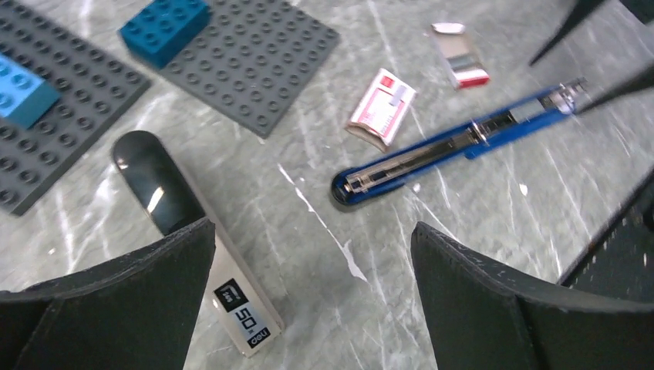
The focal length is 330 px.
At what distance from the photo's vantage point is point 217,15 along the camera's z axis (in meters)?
0.286

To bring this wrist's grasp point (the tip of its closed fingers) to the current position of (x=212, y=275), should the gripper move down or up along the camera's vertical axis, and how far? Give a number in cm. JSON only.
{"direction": "down", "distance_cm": 3.2}

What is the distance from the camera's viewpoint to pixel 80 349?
68 millimetres

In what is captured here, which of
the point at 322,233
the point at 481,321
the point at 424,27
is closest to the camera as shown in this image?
the point at 481,321

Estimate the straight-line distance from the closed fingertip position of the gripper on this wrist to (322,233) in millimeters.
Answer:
103

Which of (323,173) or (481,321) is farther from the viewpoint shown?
(323,173)

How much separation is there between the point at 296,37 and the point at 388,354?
0.880ft

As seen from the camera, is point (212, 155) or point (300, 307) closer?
point (300, 307)

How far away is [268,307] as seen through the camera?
0.199 meters

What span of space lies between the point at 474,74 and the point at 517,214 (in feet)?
0.465

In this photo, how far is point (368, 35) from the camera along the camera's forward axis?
0.327 metres

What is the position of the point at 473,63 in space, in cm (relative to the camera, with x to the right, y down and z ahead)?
(14.9, -12.5, 33.4)

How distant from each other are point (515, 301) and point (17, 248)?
0.272 metres

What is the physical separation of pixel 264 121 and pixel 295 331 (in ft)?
0.513

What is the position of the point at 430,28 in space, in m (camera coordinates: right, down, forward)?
(0.110, -0.167, 0.347)

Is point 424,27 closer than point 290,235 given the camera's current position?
No

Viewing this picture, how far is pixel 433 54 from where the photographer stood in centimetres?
33.5

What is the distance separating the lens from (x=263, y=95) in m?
0.269

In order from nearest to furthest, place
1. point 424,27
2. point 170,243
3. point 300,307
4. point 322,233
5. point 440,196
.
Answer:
point 170,243 < point 300,307 < point 322,233 < point 440,196 < point 424,27

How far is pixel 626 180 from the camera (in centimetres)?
33.2

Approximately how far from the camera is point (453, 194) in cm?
28.5

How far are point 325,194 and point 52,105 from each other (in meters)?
0.204

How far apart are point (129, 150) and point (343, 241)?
15.3 centimetres

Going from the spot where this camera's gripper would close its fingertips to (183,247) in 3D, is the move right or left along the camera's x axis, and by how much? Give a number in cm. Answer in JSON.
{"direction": "left", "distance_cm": 4.4}

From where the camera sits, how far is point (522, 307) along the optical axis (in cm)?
6.5

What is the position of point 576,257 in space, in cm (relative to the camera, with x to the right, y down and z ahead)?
(22.0, 6.2, 29.0)

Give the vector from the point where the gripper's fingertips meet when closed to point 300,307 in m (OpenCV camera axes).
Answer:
(-0.012, 0.066, 0.081)
